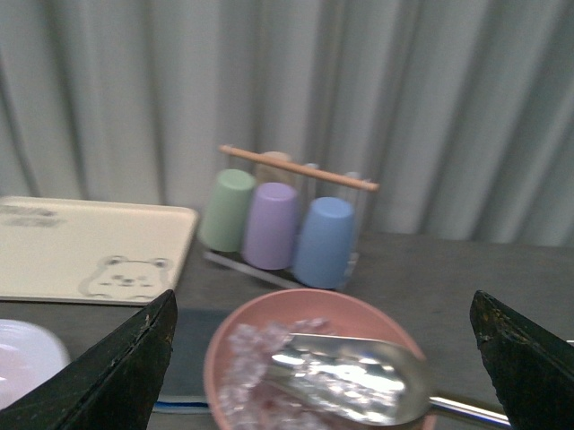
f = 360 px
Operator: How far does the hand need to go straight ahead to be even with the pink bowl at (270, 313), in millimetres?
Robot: The pink bowl at (270, 313): 211 mm.
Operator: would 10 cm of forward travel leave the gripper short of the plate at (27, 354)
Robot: yes
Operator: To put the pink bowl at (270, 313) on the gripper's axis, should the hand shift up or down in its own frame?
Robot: The gripper should go down.
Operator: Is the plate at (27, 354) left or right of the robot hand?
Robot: Left, that's it.
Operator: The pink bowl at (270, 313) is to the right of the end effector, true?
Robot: no
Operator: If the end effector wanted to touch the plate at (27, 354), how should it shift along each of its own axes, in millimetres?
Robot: The gripper should go 291 mm to the left, 250 mm down and 182 mm forward.
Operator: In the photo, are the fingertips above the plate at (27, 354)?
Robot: Yes.
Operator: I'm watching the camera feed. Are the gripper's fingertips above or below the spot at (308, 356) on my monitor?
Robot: The gripper's fingertips appear above the spot at (308, 356) in the frame.
